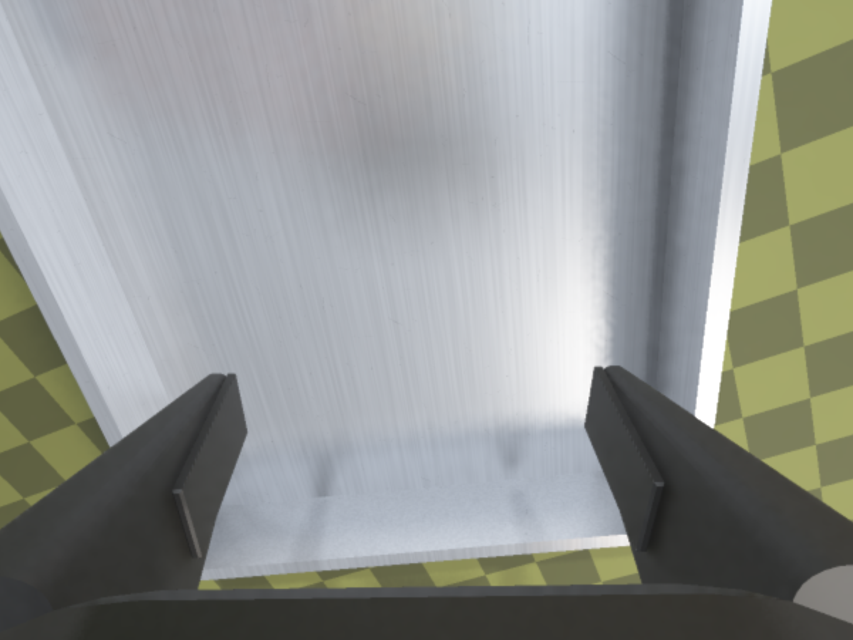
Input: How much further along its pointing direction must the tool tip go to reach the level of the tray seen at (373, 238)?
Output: 0.076 m or so.
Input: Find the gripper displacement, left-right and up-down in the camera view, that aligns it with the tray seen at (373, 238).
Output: The offset is 0.011 m to the left and 0.003 m up.
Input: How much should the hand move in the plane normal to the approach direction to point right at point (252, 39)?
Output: That's 0.041 m to the left and 0.056 m up.
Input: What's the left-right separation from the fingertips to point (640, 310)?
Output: Roughly 0.071 m to the right.
